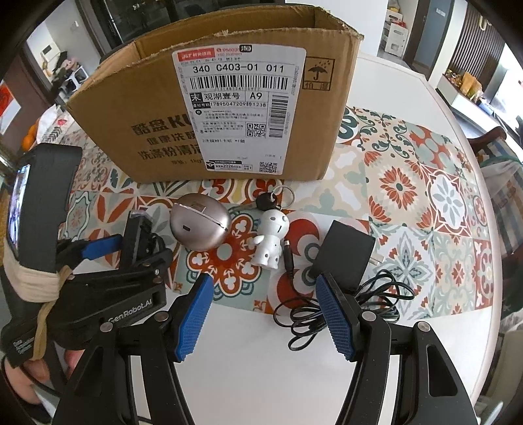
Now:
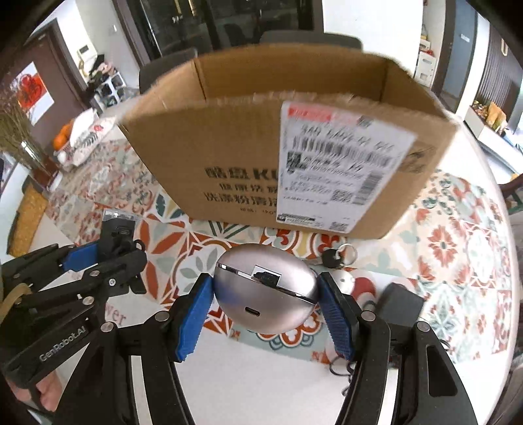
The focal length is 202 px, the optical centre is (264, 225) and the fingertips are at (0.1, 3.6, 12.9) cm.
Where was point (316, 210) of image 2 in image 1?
[238, 150]
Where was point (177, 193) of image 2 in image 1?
[121, 161]
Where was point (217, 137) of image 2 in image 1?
[133, 96]
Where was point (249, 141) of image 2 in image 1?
[157, 92]
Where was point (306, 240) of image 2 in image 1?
[241, 187]
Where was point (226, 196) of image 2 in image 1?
[156, 151]
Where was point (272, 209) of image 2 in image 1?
[198, 156]
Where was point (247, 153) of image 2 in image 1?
[159, 103]
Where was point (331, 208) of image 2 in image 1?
[251, 146]
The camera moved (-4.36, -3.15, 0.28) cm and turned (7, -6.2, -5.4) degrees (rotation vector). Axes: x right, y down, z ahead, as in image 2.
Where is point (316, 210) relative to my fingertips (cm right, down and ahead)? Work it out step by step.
Match in image 1: (238, 150)
Lens distortion: small
Corrected for the turn = (238, 150) rotated by (-7, 6.2, 5.4) degrees = (266, 176)
Disparity in x = 266 − 316 = -50 px
Pixels from centre = 266 − 264 = 2 px
Depth = (focal length × move right − pixels from centre × move ahead) / disparity = (202 × (-4.36) − 2 × 0.28) / (-50) = (-880.72 − 0.56) / (-50) = -881.28 / (-50) = 17.6 cm
Right of the camera = (x − centre x) × depth / focal length = (316 − 264) × 17.6 / 202 = 4.5 cm
Down from the camera = (y − centre y) × depth / focal length = (210 − 225) × 17.6 / 202 = -1.3 cm
From the fingertips = (right, down, depth) − fingertips = (4.5, -1.3, 17.6) − (0.1, 3.6, 12.9) = (4.4, -4.9, 4.7) cm
Between the fingers? no
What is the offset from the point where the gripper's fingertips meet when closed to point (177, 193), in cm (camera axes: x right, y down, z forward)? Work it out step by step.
Match in image 1: (121, 161)
Lens distortion: too large to triangulate
Estimated depth ≈ 19.0 cm
Right of the camera ≈ -8.9 cm
Down from the camera ≈ -3.2 cm
From the fingertips = (right, down, depth) − fingertips = (-8.9, -3.2, 19.0) − (0.1, 3.6, 12.9) = (-9.0, -6.8, 6.1) cm
Between the fingers? no
